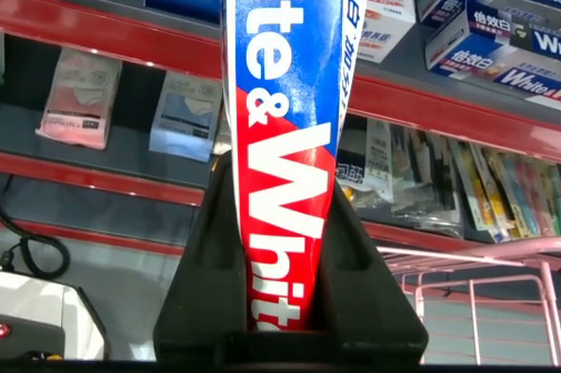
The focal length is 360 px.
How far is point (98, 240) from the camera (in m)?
1.050
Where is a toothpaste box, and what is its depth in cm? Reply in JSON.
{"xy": [492, 50], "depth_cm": 31.7}
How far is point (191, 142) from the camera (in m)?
0.686
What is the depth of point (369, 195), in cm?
68.6
